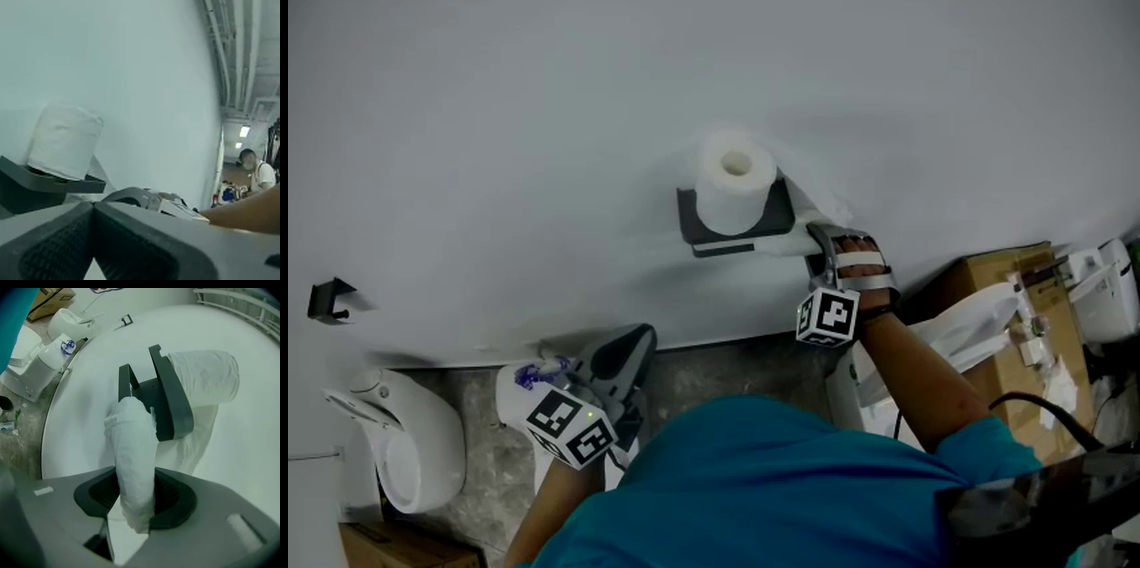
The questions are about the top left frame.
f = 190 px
The camera is separated from pixel (x=77, y=59) by 14 inches.
The range from the camera to pixel (x=136, y=202) is 15 inches.
The distance separating pixel (x=106, y=140) and pixel (x=176, y=140) is roughly 26 inches.
The estimated depth of pixel (x=149, y=65) from the camera is 27 inches.
Straight-line distance, pixel (x=136, y=202) to pixel (x=77, y=19): 15 inches.
Measured point to point, pixel (x=77, y=59) and pixel (x=149, y=65) are 14 inches apart.
Pixel (x=250, y=30) sits deeper in the scene than pixel (x=77, y=19), by 56 inches.
